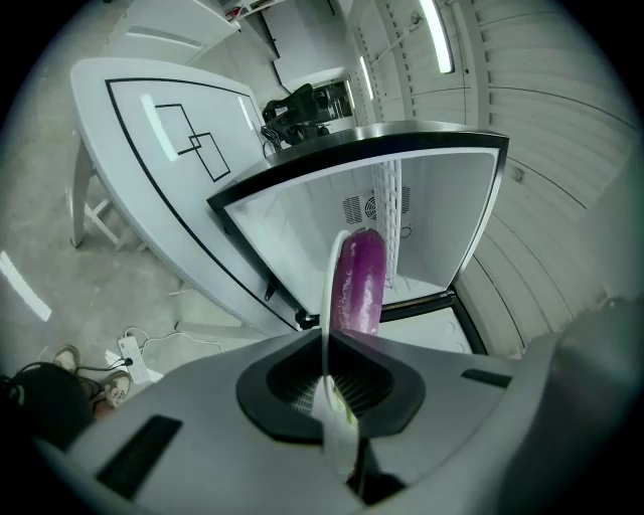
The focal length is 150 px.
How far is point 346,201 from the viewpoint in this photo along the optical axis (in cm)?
38.0

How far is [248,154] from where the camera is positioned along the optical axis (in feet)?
1.11

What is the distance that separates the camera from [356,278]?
0.385 feet

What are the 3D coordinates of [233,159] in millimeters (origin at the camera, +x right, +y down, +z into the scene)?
(-204, -222, 285)

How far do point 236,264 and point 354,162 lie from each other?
259 millimetres

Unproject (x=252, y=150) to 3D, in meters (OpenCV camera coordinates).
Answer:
(-0.202, -0.301, 0.360)

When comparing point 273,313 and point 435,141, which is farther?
point 273,313

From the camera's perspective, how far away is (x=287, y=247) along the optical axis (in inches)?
14.02

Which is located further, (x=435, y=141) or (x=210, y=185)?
(x=210, y=185)

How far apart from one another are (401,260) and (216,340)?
74.8 cm

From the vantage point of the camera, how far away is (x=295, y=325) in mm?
429

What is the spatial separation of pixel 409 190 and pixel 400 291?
265 millimetres

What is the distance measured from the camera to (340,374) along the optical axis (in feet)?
0.29

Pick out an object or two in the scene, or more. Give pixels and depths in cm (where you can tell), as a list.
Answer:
- plate [327,301]
- eggplant [360,281]: 11.7 cm

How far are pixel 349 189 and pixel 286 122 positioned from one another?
2.11 meters

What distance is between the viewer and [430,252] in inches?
15.19

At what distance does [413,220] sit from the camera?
0.41 meters

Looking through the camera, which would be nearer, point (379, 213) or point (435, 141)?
point (435, 141)
